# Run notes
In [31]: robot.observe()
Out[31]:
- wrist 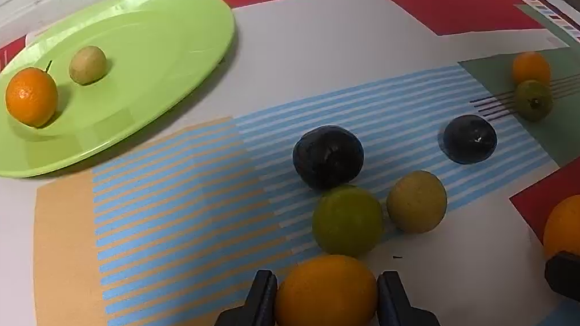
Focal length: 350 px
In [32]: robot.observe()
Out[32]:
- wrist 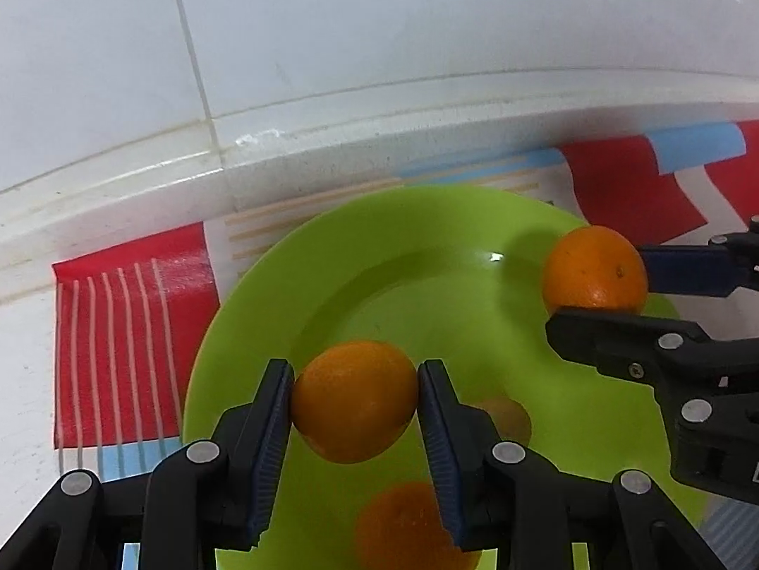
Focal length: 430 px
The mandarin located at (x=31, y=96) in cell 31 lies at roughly 14.9 cm from the camera.
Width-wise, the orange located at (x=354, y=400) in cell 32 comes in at 3.3 cm.
